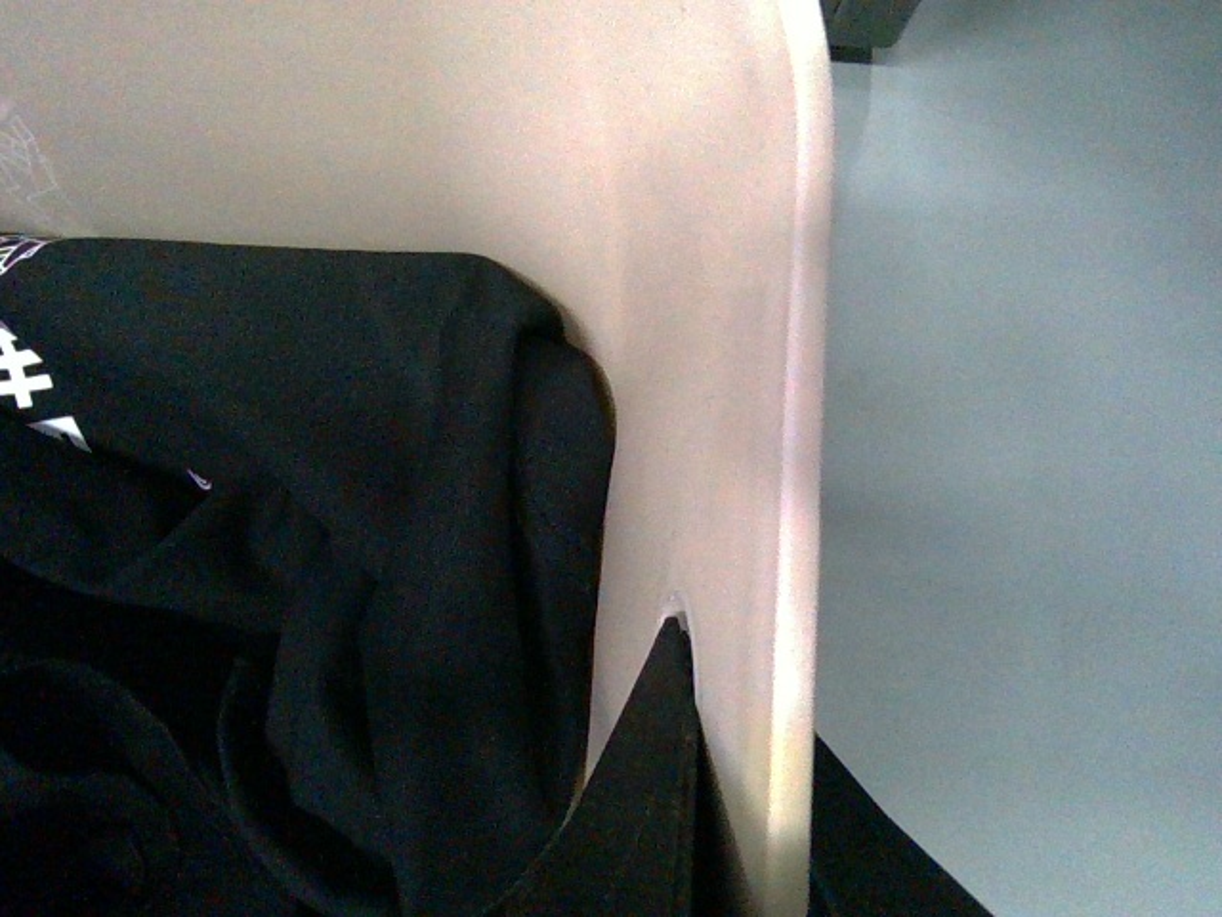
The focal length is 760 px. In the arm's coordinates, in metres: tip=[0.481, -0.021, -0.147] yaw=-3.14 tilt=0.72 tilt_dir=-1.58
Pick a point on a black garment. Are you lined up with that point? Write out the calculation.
Black garment: at (346, 467)
Going straight down, the gripper lands at: (622, 627)
Gap right in the image ≈ -0.076 m
Gap up in the image ≈ 0.040 m
Image right, in the arm's axes = (cos(yaw), sin(yaw)) = (cos(-3.14), sin(-3.14)) = (-1.000, -0.002)
Image up, in the arm's axes = (-sin(yaw), cos(yaw)) = (0.002, -1.000)
Move = gap right × image right + gap up × image up = -0.076 × (-1.000, -0.002) + 0.040 × (0.002, -1.000) = (0.076, -0.040) m
Goal = tip + move = (0.481, -0.021) + (0.076, -0.040) = (0.557, -0.061) m
Distance to move = √(0.076² + (-0.040)²) = 0.086 m
Lined up (within 0.02 m)? 0.086 ≥ 0.02, so no
